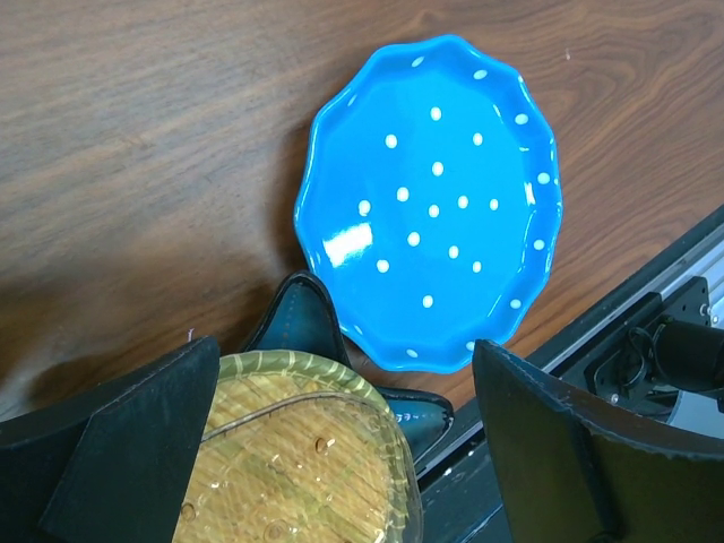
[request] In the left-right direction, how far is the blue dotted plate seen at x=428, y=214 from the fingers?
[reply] About 5 centimetres to the right, I think.
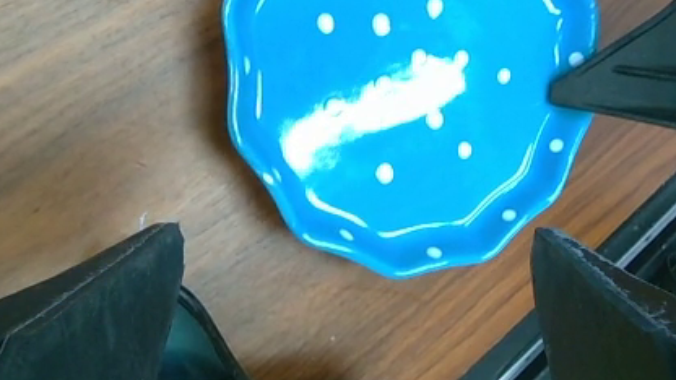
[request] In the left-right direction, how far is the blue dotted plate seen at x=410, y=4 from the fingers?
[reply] About 2 centimetres to the right, I think.
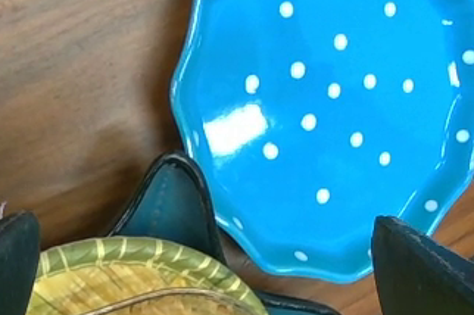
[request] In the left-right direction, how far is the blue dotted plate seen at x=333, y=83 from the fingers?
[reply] About 6 centimetres to the right, I think.
